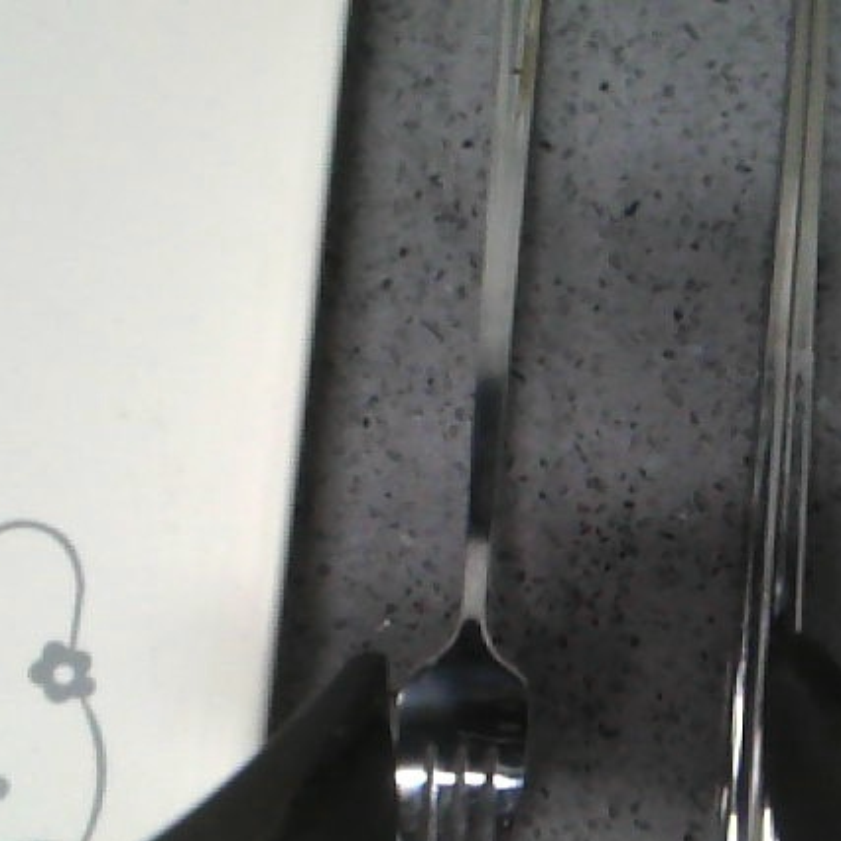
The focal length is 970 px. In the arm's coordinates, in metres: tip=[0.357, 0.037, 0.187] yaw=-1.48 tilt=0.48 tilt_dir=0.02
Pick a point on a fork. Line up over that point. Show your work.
Fork: pixel (463, 700)
Where the gripper would land: (570, 658)
Gap right in the picture ≈ -0.020 m
Gap up in the picture ≈ -0.006 m
Picture right, in the arm's axes = (cos(yaw), sin(yaw)) = (cos(-1.48), sin(-1.48)) = (0.091, -0.996)
Picture up, in the arm's axes = (-sin(yaw), cos(yaw)) = (0.996, 0.091)
Move = gap right × picture right + gap up × picture up = -0.020 × (0.091, -0.996) + (-0.006) × (0.996, 0.091) = (-0.008, 0.019) m
Goal = tip + move = (0.357, 0.037) + (-0.008, 0.019) = (0.349, 0.056) m
Length of the move = √((-0.008)² + 0.019²) = 0.021 m
Already lined up (within 0.02 m)? 0.021 ≥ 0.02, so no
